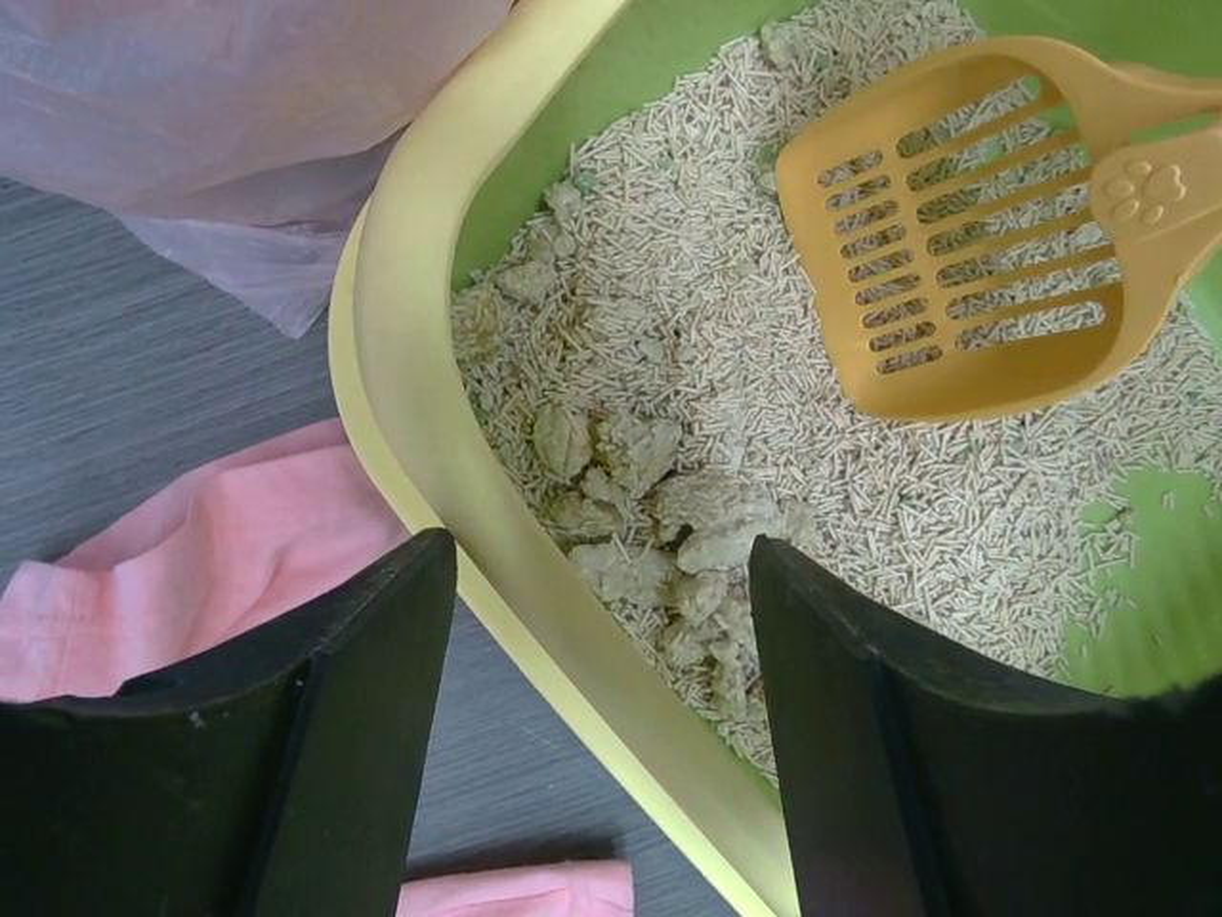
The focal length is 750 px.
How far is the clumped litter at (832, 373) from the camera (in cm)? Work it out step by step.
Actual span ~ 25.7 cm
Edge pixels: (637, 111), (1054, 670)
Span in the image = sqrt((1054 - 637)**2 + (670 - 111)**2) = 697 px
Depth = focal length * actual span / span in the image = 750 * 25.7 / 697 = 27.7 cm
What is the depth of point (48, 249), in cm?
26.8
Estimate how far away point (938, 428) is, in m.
0.267
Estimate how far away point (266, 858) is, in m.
0.071
